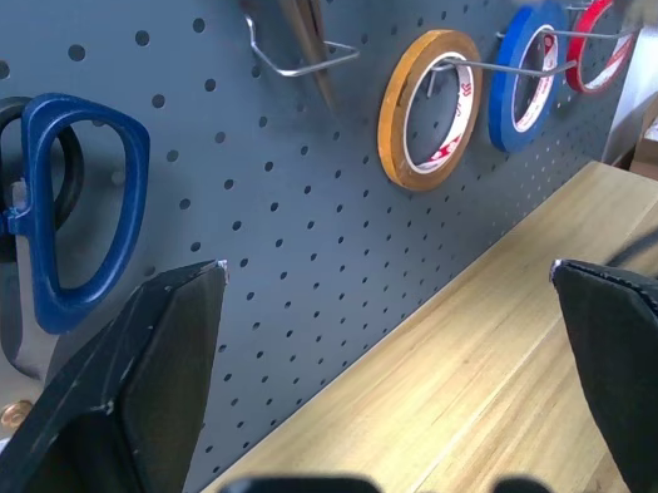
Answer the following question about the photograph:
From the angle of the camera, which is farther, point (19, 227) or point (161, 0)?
point (161, 0)

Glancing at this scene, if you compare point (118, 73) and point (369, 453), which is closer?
point (118, 73)

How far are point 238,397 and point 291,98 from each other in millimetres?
185

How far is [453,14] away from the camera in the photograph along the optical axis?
0.30 metres

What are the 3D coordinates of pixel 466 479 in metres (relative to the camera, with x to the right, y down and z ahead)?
(0.091, 0.154, 0.324)

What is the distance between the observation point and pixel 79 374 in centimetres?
6.7

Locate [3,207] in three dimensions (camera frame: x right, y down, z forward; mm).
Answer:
(-94, -11, 146)

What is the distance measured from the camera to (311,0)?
0.21m

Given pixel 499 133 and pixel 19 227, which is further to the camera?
pixel 499 133

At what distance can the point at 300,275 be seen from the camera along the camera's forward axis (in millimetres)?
306

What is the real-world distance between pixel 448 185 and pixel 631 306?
316mm

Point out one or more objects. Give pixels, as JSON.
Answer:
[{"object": "wire hook", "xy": [293, 72]}]

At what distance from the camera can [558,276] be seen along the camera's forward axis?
10.8 centimetres

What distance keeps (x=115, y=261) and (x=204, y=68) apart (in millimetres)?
88

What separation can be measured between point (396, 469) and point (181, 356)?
0.955ft

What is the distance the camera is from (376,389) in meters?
0.38

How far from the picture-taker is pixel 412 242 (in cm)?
38.6

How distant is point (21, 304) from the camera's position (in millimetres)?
156
